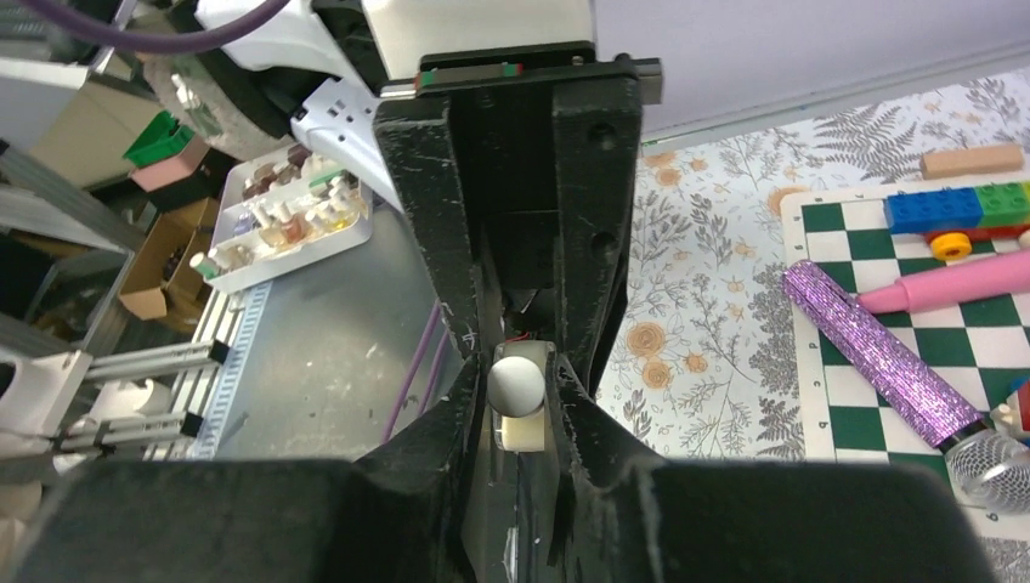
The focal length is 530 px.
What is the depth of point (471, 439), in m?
0.117
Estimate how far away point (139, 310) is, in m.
1.961
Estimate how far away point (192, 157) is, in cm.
206.4
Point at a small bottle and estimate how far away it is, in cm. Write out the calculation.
Pixel: (290, 221)
Endpoints: (280, 201), (299, 239)
Size in the image = √((299 − 280)² + (239 − 201)²) = 42 px
Physical size ≈ 6.1 cm
Depth = focal length × physical size ÷ size in the image = 530 × 6.1 ÷ 42 = 77.0 cm
